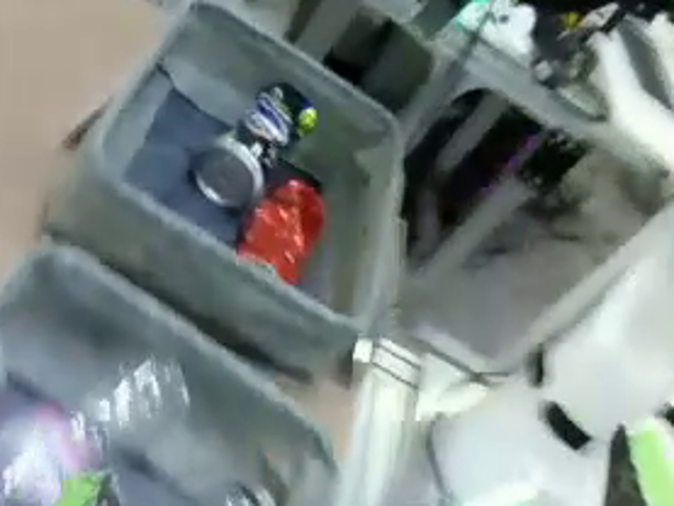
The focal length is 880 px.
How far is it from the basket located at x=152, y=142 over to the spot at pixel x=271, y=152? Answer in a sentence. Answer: Measured point to point, the basket located at x=152, y=142 and the spot at pixel x=271, y=152 are 9.7 centimeters apart.
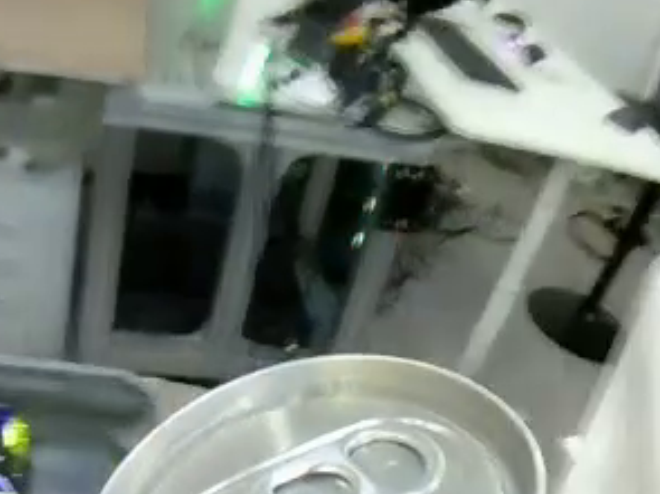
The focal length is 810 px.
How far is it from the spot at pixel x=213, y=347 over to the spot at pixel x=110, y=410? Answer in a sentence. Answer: Measured point to point, the spot at pixel x=213, y=347 and the spot at pixel x=110, y=410 are 125.9 centimeters apart.
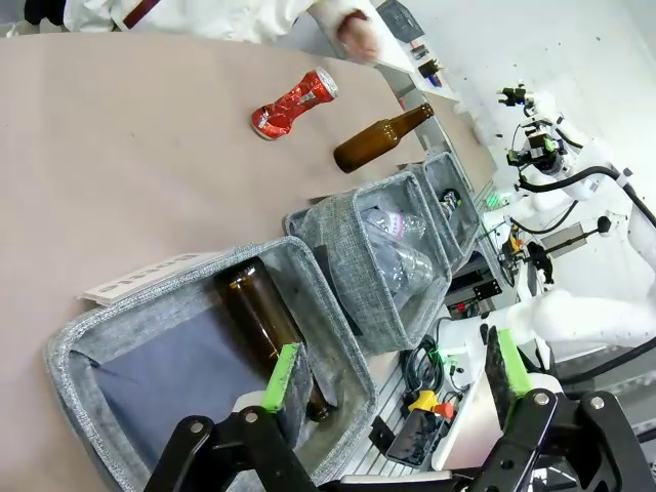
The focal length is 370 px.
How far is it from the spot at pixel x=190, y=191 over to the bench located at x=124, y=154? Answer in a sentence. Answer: Measured point to point, the spot at pixel x=190, y=191 and the bench located at x=124, y=154 are 8.8 centimeters apart.
